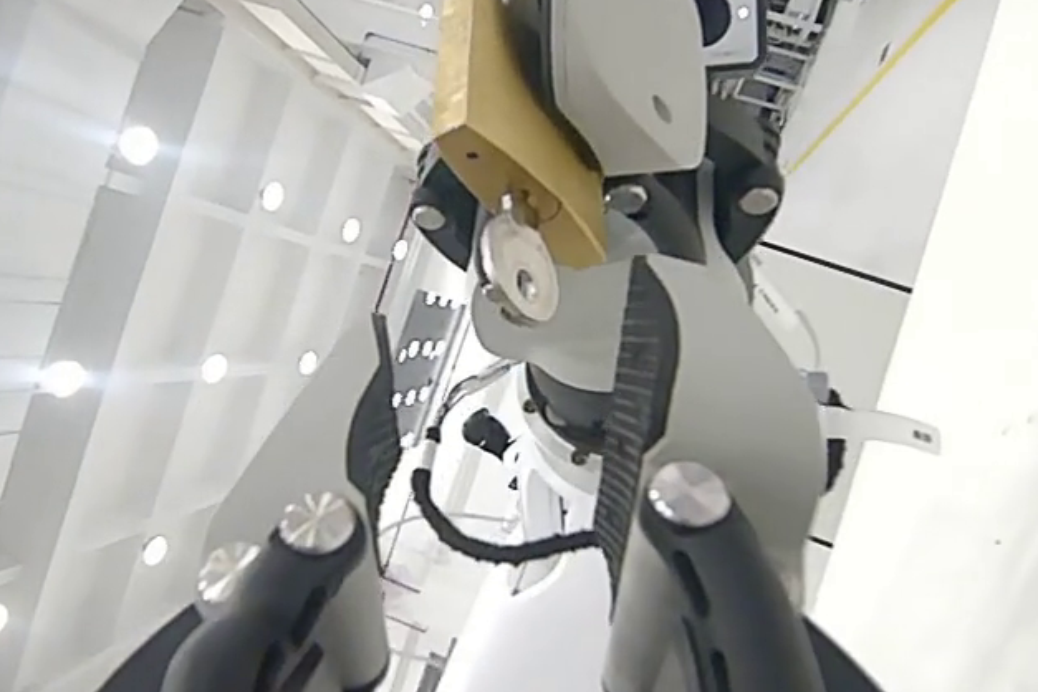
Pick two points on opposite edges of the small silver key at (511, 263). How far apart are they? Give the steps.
Real size: about 2.5 cm
Edges: (482, 230), (556, 313)
Size in pixels = sqrt((556 - 482)^2 + (313 - 230)^2) = 111 px
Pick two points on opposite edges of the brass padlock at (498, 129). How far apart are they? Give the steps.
Real size: about 6.2 cm
Edges: (440, 27), (578, 268)
Size in pixels = sqrt((578 - 440)^2 + (268 - 27)^2) = 278 px
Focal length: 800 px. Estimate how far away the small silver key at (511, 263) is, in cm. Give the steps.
Distance from the camera = focal length * real size / size in pixels = 800 * 2.5 / 111 = 18.0 cm
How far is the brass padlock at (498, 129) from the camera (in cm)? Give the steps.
Distance from the camera = focal length * real size / size in pixels = 800 * 6.2 / 278 = 17.8 cm
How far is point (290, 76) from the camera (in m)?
5.794
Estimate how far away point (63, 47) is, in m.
4.032
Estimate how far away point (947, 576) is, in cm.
40.9
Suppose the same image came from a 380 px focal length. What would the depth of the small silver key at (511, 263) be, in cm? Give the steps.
Distance from the camera = focal length * real size / size in pixels = 380 * 2.5 / 111 = 8.6 cm
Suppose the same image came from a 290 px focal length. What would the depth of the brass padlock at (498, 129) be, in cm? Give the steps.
Distance from the camera = focal length * real size / size in pixels = 290 * 6.2 / 278 = 6.5 cm
